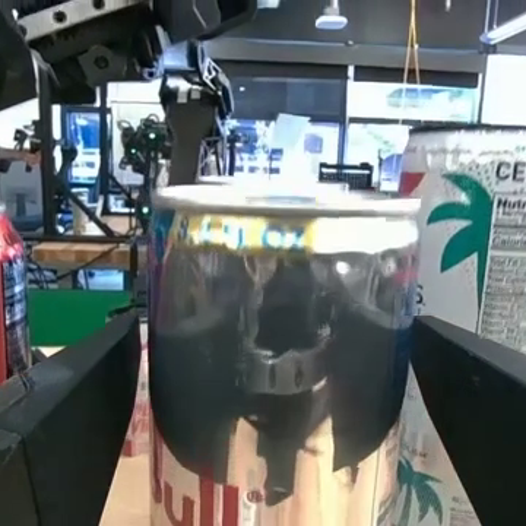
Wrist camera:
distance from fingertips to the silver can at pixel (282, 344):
3.7cm
